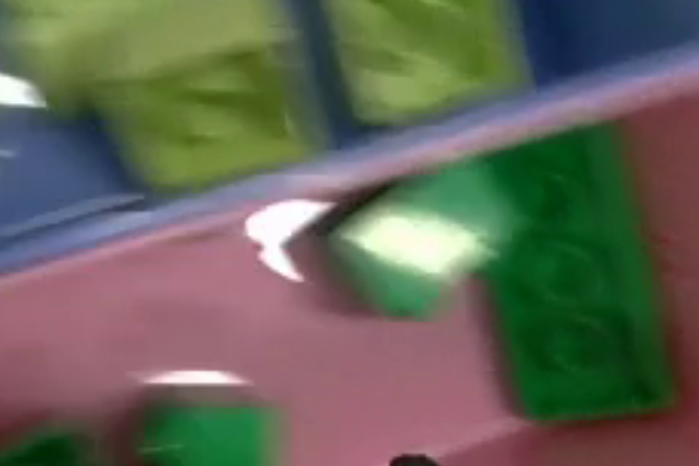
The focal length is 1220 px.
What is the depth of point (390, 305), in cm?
23.5
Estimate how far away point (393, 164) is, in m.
0.19
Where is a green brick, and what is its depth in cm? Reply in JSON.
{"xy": [577, 308], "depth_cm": 25.8}
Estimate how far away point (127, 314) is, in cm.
25.9
